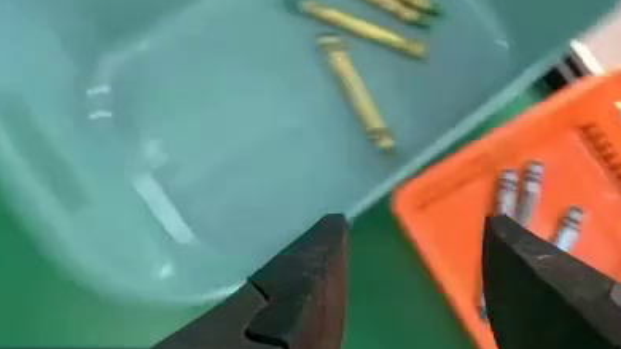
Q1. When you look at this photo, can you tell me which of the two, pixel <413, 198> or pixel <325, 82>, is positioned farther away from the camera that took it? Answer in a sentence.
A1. I think pixel <325, 82>.

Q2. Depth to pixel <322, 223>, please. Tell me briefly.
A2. Roughly 10.1 centimetres from the viewpoint.

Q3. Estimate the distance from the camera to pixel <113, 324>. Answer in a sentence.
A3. That's 27.5 centimetres.

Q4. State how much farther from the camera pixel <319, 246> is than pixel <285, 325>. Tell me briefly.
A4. Looks like 2.5 centimetres.

